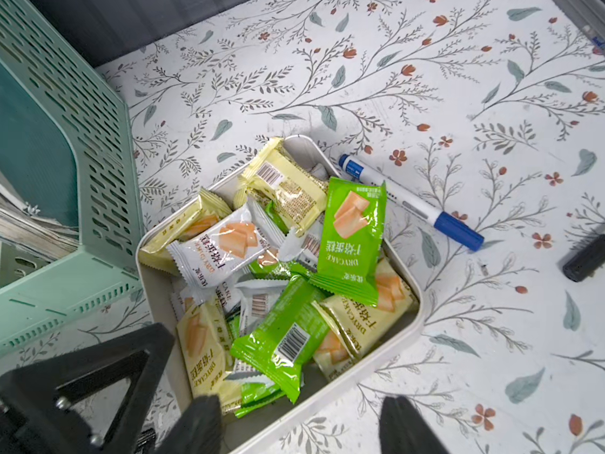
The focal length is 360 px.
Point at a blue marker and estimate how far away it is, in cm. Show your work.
Position in the image: (461, 231)
Edges: (339, 159), (481, 245)
Apparent size = √((481 − 339)² + (245 − 159)²) = 166 px
Physical size ≈ 14.6 cm
Distance from the camera = focal length × physical size / apparent size = 360 × 14.6 / 166 = 31.7 cm
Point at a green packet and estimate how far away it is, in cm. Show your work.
Position in the image: (353, 226)
Edges: (321, 238), (380, 245)
Apparent size = √((380 − 321)² + (245 − 238)²) = 59 px
Physical size ≈ 4.4 cm
Distance from the camera = focal length × physical size / apparent size = 360 × 4.4 / 59 = 26.8 cm
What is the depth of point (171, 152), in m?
0.44
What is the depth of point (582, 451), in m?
0.23
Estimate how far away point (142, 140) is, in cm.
46.7
